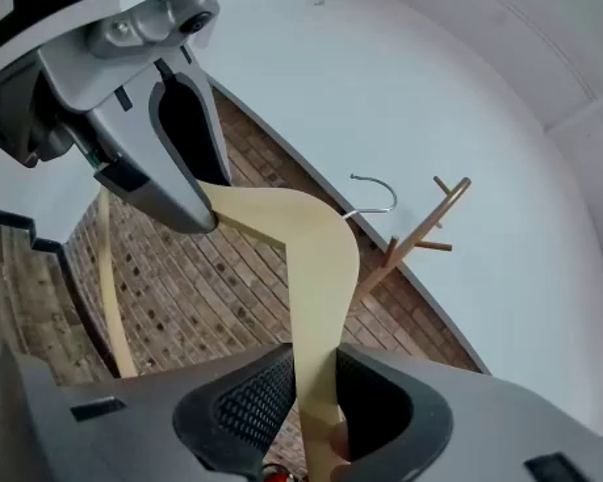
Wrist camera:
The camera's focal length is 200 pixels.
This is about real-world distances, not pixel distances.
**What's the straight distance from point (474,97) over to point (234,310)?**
approximately 1564 mm

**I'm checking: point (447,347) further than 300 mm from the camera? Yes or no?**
yes

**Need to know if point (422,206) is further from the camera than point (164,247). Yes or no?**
no

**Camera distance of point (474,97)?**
approximately 684 mm

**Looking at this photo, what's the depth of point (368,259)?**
approximately 751 mm

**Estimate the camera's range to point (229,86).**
approximately 762 mm

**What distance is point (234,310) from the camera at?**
approximately 746 mm

